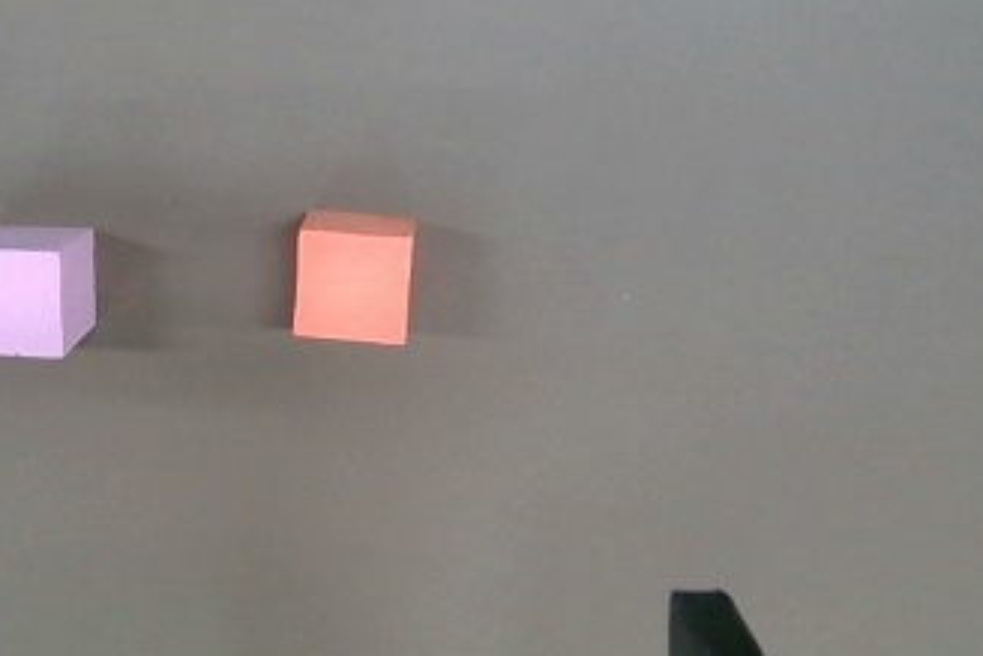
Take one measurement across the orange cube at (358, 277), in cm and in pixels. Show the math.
Actual size ≈ 6.0 cm
Endpoints: (298, 273), (409, 282)
Apparent size = √((409 − 298)² + (282 − 273)²) = 111 px
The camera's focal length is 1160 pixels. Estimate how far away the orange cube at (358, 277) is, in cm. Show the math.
Depth = focal length × actual size / apparent size = 1160 × 6.0 / 111 = 62.7 cm
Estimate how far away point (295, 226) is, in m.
0.684
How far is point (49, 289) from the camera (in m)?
0.629
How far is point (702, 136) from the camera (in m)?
0.666
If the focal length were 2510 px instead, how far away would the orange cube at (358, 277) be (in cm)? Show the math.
Depth = focal length × actual size / apparent size = 2510 × 6.0 / 111 = 135.7 cm
